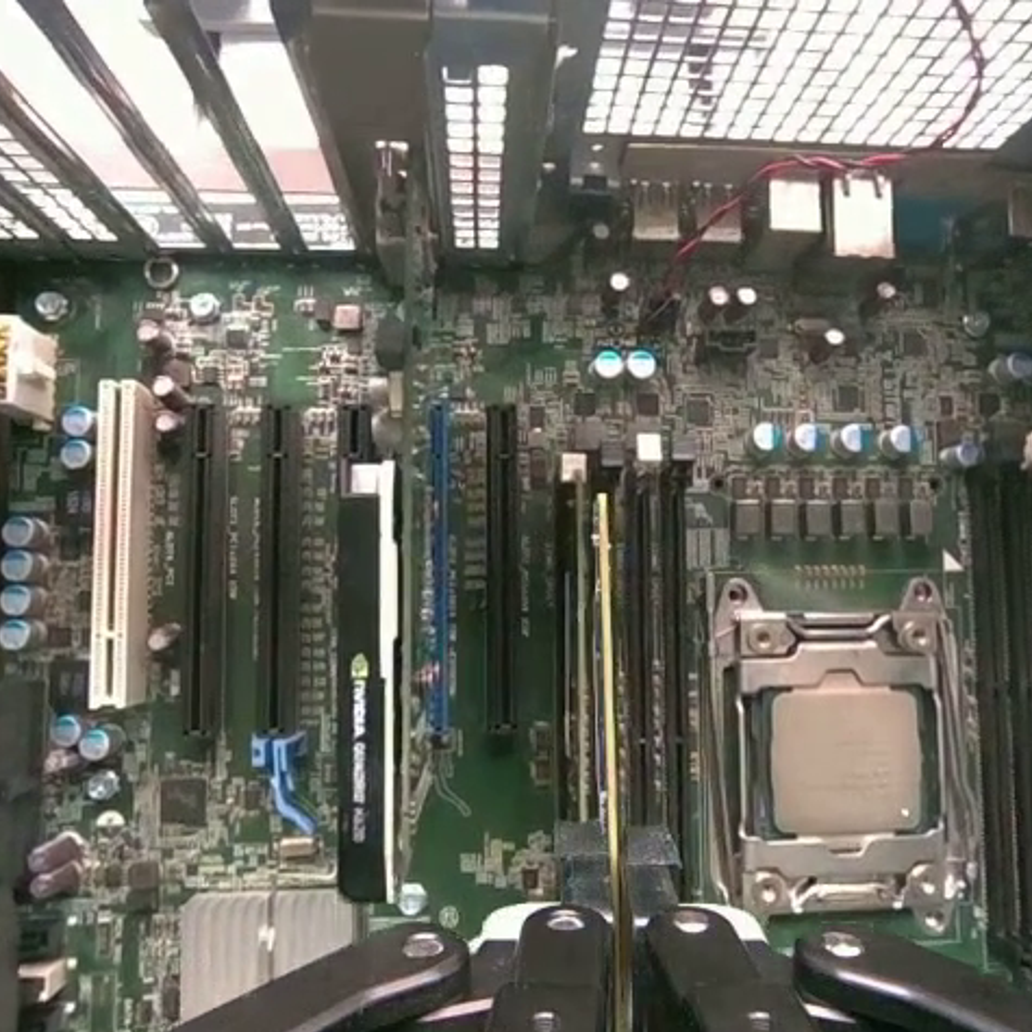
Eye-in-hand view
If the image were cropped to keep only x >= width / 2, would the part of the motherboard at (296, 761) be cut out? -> yes
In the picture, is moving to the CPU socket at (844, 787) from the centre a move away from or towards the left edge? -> away from
